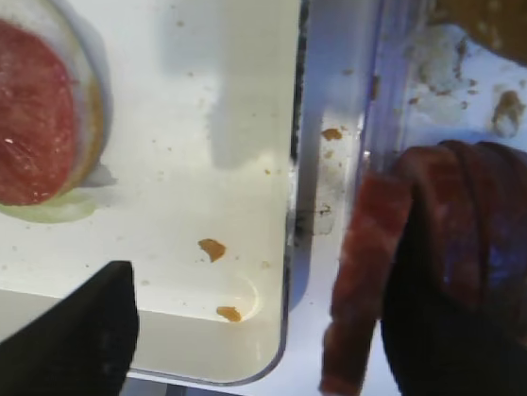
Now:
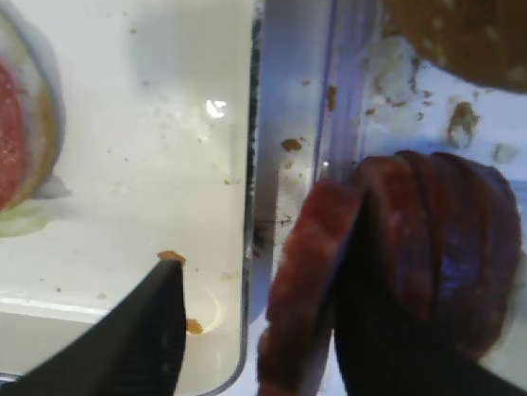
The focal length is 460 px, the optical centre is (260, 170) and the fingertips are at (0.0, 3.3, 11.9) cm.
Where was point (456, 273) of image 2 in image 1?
[505, 263]
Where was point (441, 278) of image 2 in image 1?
[489, 268]
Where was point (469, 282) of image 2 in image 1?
[518, 271]
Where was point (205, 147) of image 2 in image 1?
[246, 137]
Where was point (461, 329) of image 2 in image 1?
[508, 320]
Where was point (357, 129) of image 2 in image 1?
[400, 119]
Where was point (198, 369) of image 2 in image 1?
[235, 355]
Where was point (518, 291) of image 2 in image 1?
out of view
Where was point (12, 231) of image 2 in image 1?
[62, 217]
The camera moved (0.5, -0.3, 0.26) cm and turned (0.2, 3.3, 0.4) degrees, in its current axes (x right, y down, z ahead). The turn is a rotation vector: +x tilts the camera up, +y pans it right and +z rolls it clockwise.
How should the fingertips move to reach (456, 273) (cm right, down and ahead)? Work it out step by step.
In image 1: (505, 263)
Lens distortion: small
With the camera's turn undone = (505, 263) rotated by (-0.2, -3.3, -0.4) degrees = (473, 260)
Parallax in x = 473 - 456 = 17 px
Pixels from centre = 473 - 260 = 213 px
Depth = (focal length × move right - pixels from centre × move ahead) / parallax = (460 × 0.5 - 213 × 0.26) / 17 = (230 - 55.38) / 17 = 174.62 / 17 = 10.3 cm
Right of the camera = (x - centre x) × depth / focal length = (456 - 260) × 10.3 / 460 = 4.4 cm
Down from the camera = (y - centre y) × depth / focal length = (273 - 170) × 10.3 / 460 = 2.3 cm
Offset = (right, down, depth) - fingertips = (4.4, 2.3, 10.3) - (0.0, 3.3, 11.9) = (4.4, -1.0, -1.6) cm
If I closed now, would that point be between the fingertips? maybe
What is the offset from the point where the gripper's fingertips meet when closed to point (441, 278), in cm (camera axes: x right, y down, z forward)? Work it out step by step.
In image 1: (489, 268)
Lens distortion: small
With the camera's turn undone = (489, 268) rotated by (-0.2, -3.3, -0.4) degrees = (458, 266)
Parallax in x = 458 - 441 = 17 px
Pixels from centre = 458 - 260 = 198 px
Depth = (focal length × move right - pixels from centre × move ahead) / parallax = (460 × 0.5 - 198 × 0.26) / 17 = (230 - 51.48) / 17 = 178.52 / 17 = 10.5 cm
Right of the camera = (x - centre x) × depth / focal length = (441 - 260) × 10.5 / 460 = 4.1 cm
Down from the camera = (y - centre y) × depth / focal length = (278 - 170) × 10.5 / 460 = 2.5 cm
Offset = (right, down, depth) - fingertips = (4.1, 2.5, 10.5) - (0.0, 3.3, 11.9) = (4.1, -0.8, -1.4) cm
If I closed now, would that point be between the fingertips? maybe
